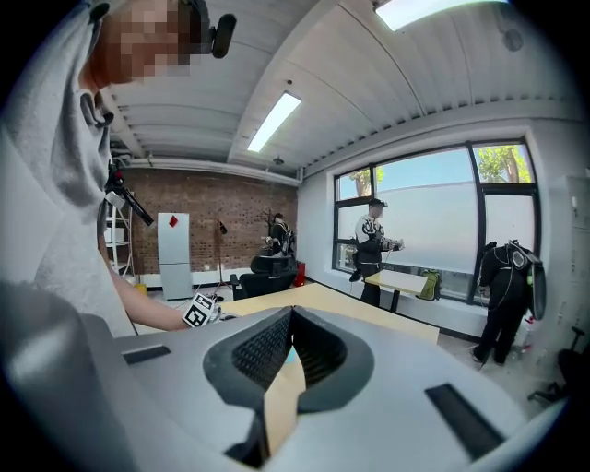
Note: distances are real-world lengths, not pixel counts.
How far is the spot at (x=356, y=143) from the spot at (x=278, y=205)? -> 2.35 m
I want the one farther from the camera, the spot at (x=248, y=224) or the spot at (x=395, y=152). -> the spot at (x=248, y=224)
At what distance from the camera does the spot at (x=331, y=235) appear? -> 3.18 m
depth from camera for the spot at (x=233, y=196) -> 3.03 m
